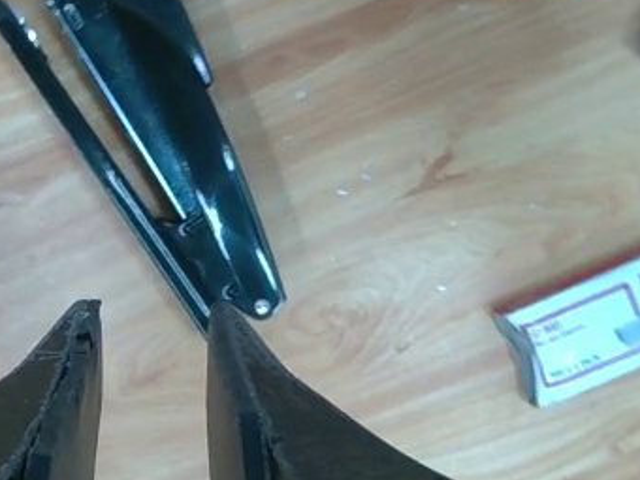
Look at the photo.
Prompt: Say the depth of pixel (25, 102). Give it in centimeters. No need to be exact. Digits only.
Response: 29

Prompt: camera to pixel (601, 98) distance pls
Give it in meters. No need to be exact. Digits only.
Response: 0.33

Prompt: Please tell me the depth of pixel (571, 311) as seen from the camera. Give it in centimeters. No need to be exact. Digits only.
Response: 33

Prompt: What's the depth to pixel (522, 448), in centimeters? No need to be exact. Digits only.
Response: 34

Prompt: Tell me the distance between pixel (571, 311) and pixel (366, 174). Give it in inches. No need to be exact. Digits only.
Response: 4

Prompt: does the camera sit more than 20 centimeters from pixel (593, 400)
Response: Yes

